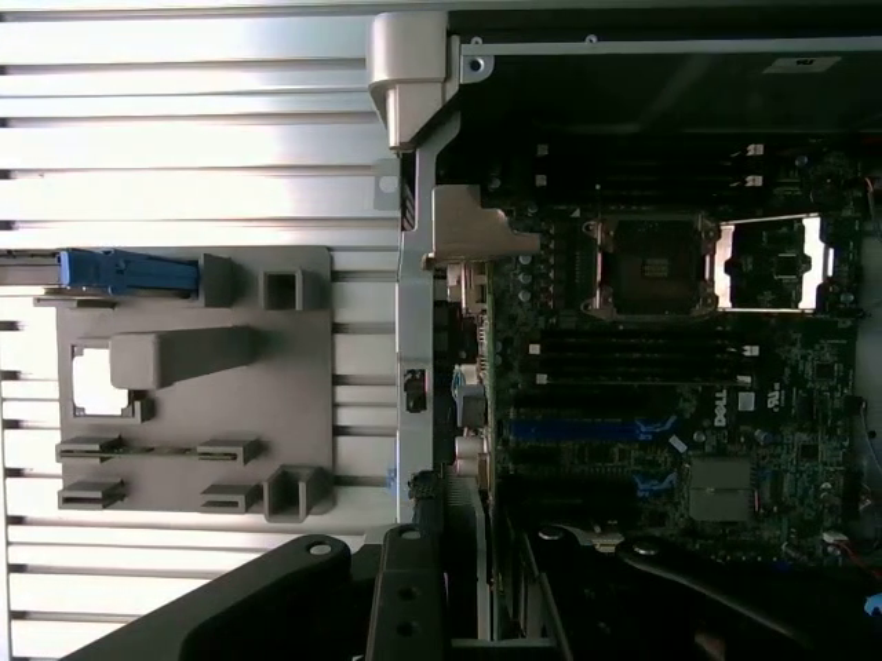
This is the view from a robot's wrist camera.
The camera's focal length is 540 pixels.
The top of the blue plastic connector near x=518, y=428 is 25 millimetres above the table.
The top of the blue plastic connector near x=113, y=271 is 163 millimetres above the table.
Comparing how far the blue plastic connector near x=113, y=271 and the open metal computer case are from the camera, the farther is the open metal computer case.
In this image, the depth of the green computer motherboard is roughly 382 millimetres.
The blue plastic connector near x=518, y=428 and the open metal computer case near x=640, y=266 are 144 millimetres apart.
